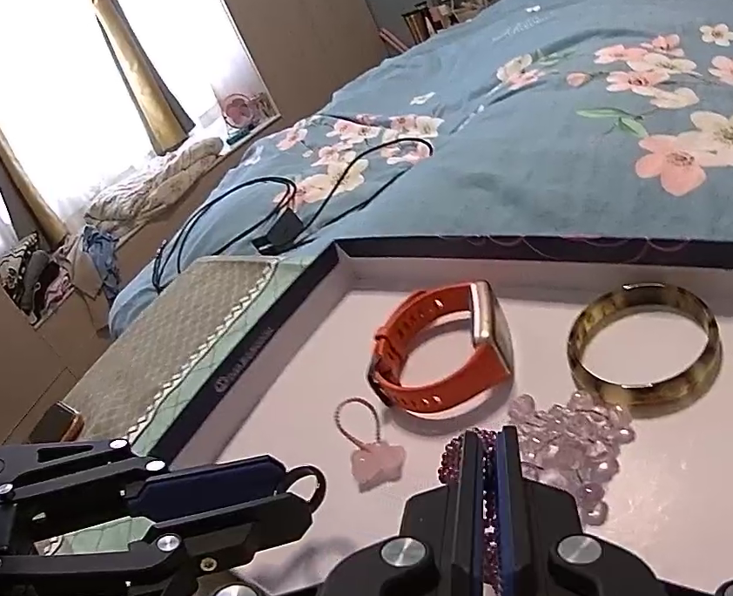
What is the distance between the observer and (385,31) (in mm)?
2734

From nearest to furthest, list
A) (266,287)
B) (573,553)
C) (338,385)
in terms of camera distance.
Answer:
1. (573,553)
2. (338,385)
3. (266,287)

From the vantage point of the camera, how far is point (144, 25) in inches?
87.36

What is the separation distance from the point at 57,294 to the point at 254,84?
1.300 metres

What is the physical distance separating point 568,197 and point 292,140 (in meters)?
0.793

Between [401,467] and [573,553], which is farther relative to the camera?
[401,467]

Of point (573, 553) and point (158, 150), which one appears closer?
point (573, 553)

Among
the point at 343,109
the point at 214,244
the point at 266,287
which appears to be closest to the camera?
the point at 266,287

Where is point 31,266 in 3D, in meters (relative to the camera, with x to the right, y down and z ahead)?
(-1.350, -0.133, 1.825)

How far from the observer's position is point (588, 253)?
22.0cm

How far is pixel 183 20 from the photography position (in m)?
2.332

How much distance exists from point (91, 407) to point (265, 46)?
7.660ft

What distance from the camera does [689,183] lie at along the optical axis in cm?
35.6

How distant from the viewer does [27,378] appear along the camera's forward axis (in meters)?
1.754

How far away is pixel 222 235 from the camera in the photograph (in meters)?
0.866

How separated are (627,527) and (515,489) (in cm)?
8.1

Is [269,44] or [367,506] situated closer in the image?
[367,506]

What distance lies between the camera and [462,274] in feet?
0.897

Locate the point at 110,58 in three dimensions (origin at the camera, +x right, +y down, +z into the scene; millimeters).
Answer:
(-1297, -1132, 2206)

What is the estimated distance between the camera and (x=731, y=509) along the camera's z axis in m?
0.127

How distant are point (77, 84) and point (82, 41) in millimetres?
210

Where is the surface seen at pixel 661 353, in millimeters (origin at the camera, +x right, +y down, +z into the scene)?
(114, 22, 186)

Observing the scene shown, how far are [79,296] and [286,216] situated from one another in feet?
5.024
